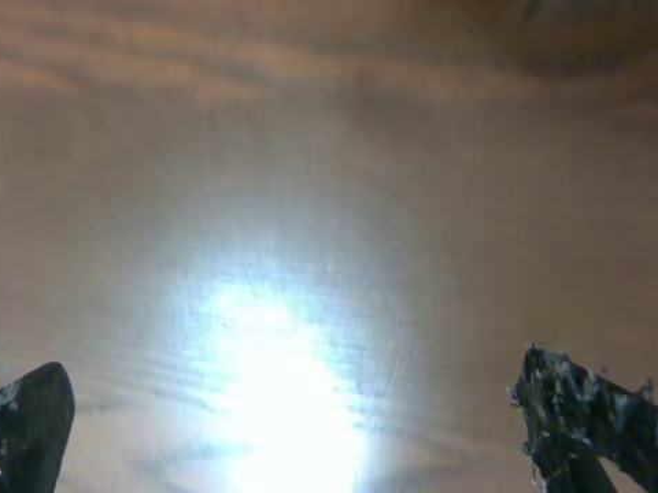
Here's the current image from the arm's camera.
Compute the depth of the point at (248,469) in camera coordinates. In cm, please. 25.6cm from the camera.
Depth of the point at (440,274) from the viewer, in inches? Somewhere near 8.7in.
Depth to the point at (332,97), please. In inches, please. Roughly 8.1in.
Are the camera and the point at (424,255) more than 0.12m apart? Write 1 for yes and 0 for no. 1
